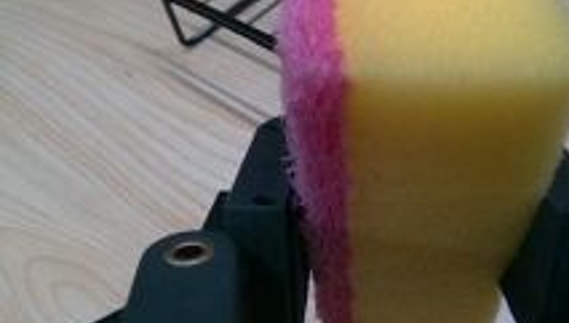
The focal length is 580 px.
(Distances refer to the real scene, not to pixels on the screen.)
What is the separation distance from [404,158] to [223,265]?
0.03 metres

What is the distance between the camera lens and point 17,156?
323mm

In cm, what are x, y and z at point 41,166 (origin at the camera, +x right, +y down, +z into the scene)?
(-12.4, 0.2, 31.5)

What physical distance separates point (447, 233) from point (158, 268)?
36mm

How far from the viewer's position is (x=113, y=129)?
322 millimetres

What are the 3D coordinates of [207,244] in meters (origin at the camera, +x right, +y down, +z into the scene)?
(-0.010, 0.010, 0.076)

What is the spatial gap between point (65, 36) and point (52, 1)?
0.158 ft

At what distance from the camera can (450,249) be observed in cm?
7.6

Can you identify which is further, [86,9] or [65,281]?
[86,9]

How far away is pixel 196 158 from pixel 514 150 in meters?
0.24

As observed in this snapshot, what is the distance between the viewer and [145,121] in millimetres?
322

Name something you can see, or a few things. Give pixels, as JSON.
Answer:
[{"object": "sponge", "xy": [426, 108]}]

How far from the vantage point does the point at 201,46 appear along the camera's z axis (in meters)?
0.35

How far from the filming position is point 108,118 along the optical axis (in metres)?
0.33

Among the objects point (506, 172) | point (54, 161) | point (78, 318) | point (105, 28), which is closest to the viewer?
point (506, 172)

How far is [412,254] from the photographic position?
3.02 inches

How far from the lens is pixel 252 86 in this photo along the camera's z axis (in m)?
0.32

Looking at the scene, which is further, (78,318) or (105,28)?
(105,28)
